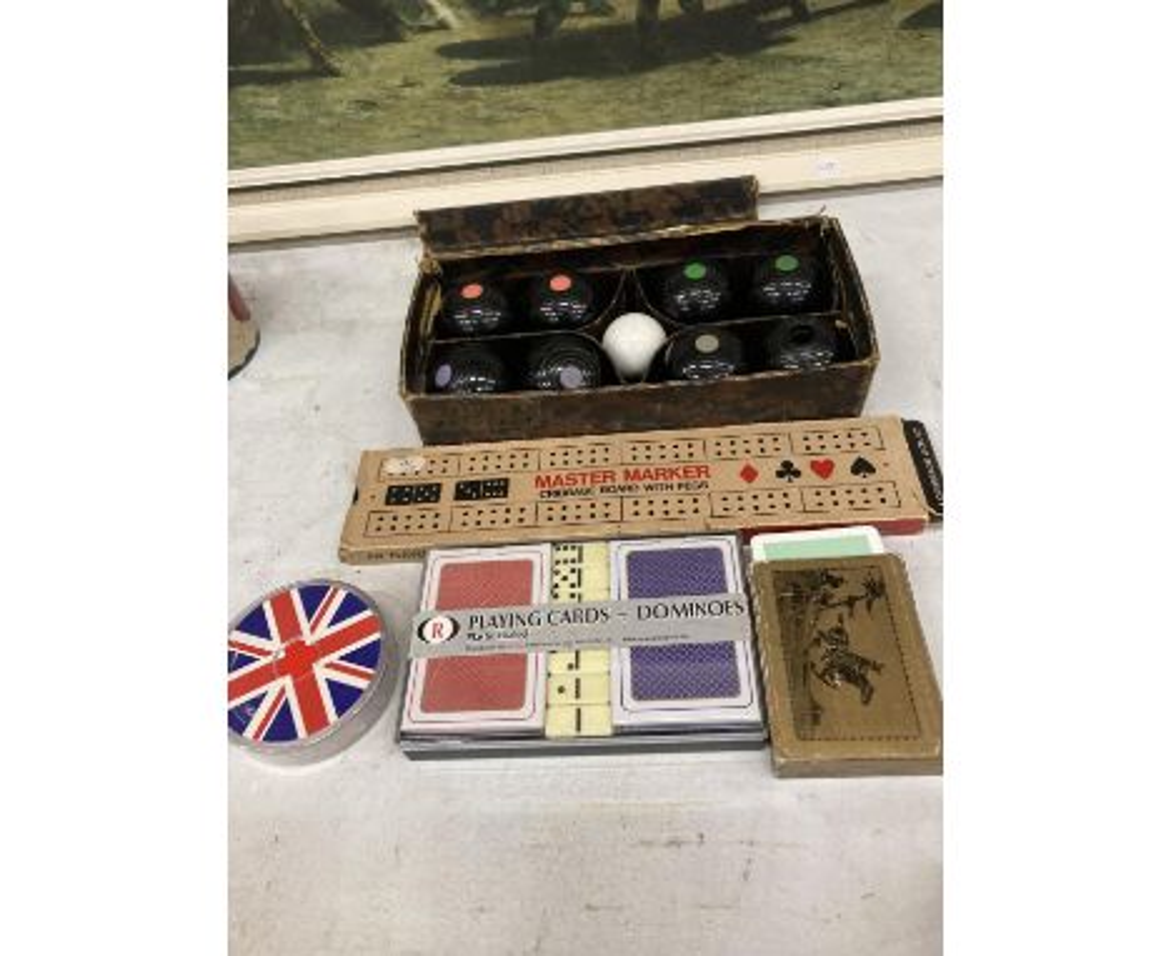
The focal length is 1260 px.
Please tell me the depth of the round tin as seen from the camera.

The depth is 557 mm.

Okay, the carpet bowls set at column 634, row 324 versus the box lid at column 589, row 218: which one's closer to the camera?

The carpet bowls set is in front.

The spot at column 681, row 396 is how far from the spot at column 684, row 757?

Just about 176 mm.

